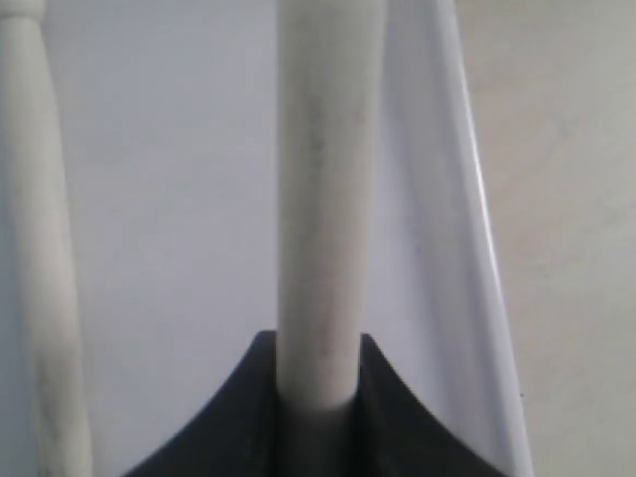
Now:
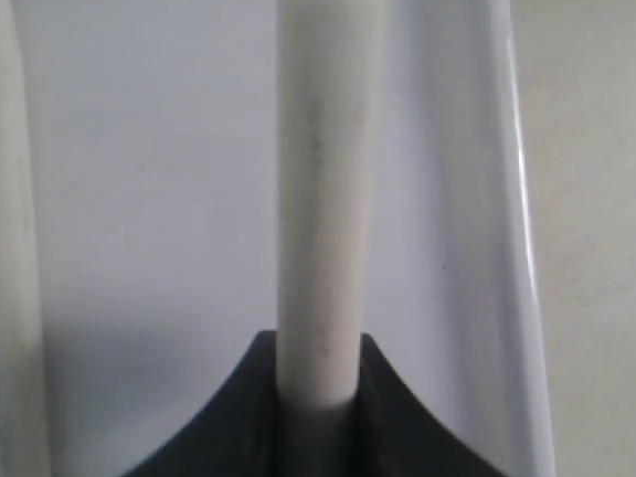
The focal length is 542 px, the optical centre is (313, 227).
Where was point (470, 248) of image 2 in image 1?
[439, 236]
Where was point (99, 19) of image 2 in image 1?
[116, 62]
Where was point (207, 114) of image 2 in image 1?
[208, 134]
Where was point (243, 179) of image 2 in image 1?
[241, 187]
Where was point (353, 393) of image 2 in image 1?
on the gripper
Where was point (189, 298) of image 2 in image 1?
[201, 291]
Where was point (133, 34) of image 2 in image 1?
[144, 73]
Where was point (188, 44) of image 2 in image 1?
[189, 78]
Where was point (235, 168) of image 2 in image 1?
[234, 178]
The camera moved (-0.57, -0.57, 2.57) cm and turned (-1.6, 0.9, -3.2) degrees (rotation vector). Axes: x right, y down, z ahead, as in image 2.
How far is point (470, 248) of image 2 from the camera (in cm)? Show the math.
Same point in image 1: (439, 236)
Lens distortion: small
Corrected for the turn = (439, 236) rotated by (1.6, -0.9, 3.2) degrees = (430, 228)
Parallax in x = 430 - 470 = -40 px
Pixels from centre = 430 - 313 = 117 px
Depth = (focal length * move right - pixels from centre * move ahead) / parallax = (542 * (-0.57) - 117 * 2.57) / (-40) = (-308.94 - 300.69) / (-40) = -609.63 / (-40) = 15.2 cm
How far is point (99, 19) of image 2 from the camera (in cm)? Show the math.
Same point in image 1: (116, 62)
Lens distortion: small
Corrected for the turn = (116, 62) rotated by (1.6, -0.9, 3.2) degrees = (115, 33)
Parallax in x = 115 - 99 = 16 px
Pixels from centre = 115 - 313 = -198 px
Depth = (focal length * move right - pixels from centre * move ahead) / parallax = (542 * (-0.57) - (-198) * 2.57) / 16 = (-308.94 - (-508.86)) / 16 = 199.92 / 16 = 12.5 cm
